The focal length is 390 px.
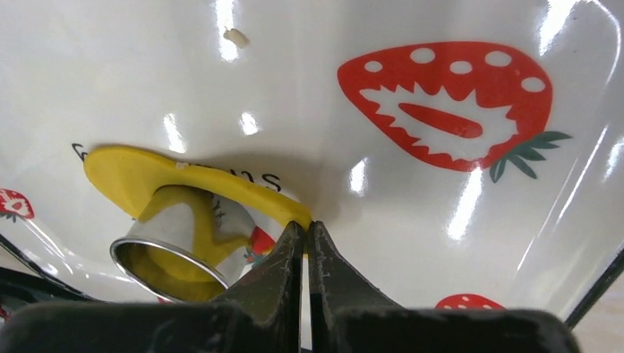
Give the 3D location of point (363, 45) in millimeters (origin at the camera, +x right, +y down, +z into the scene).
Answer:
(15, -37, 109)

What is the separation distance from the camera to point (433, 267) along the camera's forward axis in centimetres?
17.9

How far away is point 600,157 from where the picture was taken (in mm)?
113

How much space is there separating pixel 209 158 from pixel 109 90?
4.6 centimetres

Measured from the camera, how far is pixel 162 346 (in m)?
0.032

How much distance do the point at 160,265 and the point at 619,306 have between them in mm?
210

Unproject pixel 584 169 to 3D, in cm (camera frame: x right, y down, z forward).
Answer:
(8.5, -0.2, 11.8)

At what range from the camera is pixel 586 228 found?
135 millimetres

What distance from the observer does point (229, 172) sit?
168 mm

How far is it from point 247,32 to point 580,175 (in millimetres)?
113

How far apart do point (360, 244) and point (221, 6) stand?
118mm

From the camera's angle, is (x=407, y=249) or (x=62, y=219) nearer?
(x=407, y=249)

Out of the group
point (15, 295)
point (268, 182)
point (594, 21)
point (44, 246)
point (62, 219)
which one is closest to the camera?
point (594, 21)

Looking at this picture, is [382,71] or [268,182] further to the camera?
[268,182]

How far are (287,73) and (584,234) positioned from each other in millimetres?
120

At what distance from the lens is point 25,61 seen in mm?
153

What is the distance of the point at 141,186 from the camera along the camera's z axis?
185 millimetres

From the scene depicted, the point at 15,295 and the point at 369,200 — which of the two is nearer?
the point at 369,200

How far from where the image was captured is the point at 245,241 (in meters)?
0.184

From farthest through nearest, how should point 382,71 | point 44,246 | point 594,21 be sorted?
point 44,246
point 382,71
point 594,21

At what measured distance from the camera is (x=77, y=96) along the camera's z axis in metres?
0.160

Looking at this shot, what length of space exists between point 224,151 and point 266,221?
0.139 feet

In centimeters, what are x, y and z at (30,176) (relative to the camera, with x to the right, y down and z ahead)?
(-16.3, 0.0, 22.4)
